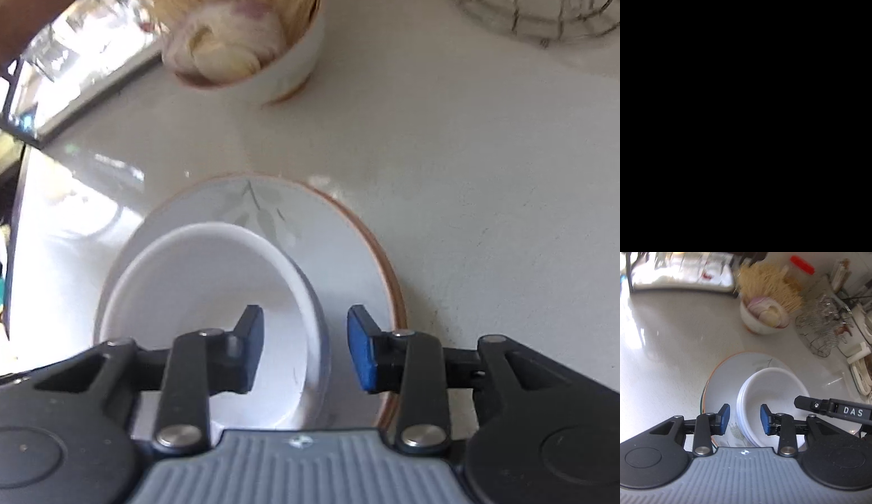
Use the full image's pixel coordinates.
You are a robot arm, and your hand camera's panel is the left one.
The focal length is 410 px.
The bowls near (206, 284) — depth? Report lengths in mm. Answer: Approximately 181 mm
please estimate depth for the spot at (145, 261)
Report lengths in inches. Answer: Approximately 6.6 in
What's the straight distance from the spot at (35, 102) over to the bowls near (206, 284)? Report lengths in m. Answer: Approximately 0.465 m
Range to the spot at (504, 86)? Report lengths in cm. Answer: Approximately 23.7 cm
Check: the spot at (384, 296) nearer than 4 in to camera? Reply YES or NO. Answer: NO
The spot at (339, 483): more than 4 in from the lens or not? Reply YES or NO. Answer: NO
